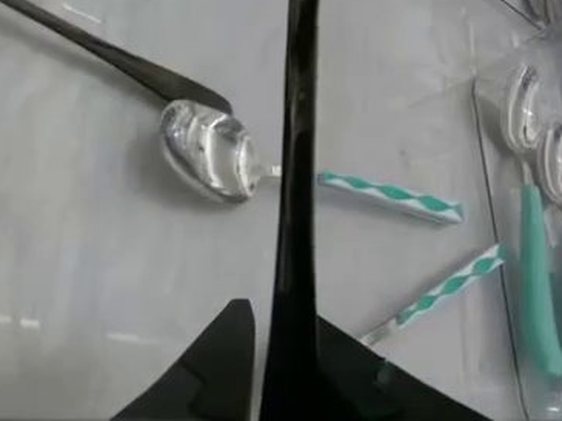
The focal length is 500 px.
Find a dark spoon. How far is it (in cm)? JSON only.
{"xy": [168, 84], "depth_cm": 18.4}
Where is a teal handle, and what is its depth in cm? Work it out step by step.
Pixel: (538, 316)
Endpoints: (522, 200), (548, 376)
Size in pixels = sqrt((548 - 522)^2 + (376 - 200)^2) = 178 px
True size ≈ 10.1 cm
Depth = focal length * true size / size in pixels = 500 * 10.1 / 178 = 28.4 cm
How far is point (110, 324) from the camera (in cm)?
15.8
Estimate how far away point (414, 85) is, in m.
0.28
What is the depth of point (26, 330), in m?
0.14
